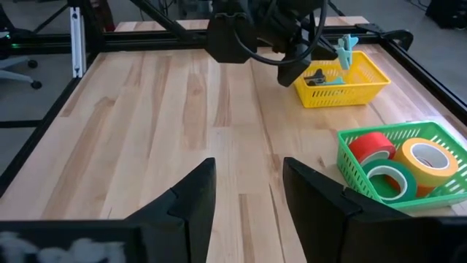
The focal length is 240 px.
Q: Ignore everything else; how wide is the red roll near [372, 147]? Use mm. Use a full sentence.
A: The real-world width of the red roll near [372, 147] is close to 48 mm.
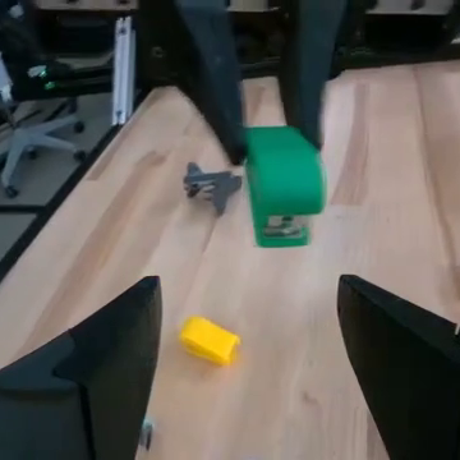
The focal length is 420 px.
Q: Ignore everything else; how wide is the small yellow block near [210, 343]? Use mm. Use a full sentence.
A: The real-world width of the small yellow block near [210, 343] is close to 22 mm.
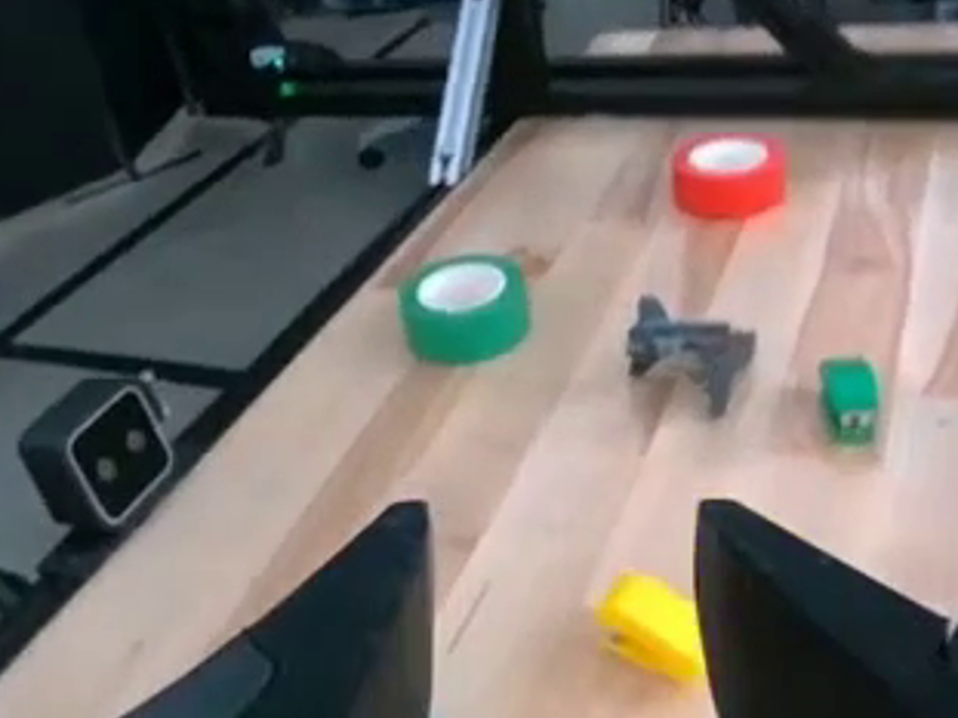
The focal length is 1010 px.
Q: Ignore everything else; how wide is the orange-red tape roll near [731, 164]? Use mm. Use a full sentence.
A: The real-world width of the orange-red tape roll near [731, 164] is close to 61 mm.
